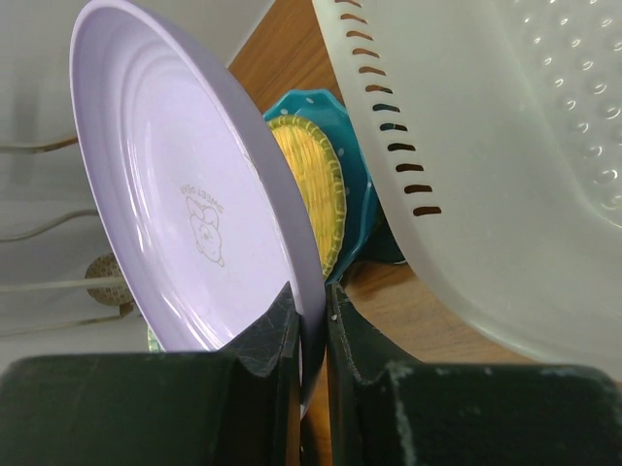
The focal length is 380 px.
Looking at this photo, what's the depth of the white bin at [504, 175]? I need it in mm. 247 millimeters.
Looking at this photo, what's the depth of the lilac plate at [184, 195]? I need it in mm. 197 millimeters.
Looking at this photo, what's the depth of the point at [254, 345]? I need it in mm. 83 millimeters.
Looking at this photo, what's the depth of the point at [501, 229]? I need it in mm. 221 millimeters.
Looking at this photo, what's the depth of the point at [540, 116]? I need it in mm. 263 millimeters.
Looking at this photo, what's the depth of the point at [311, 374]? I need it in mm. 113 millimeters.
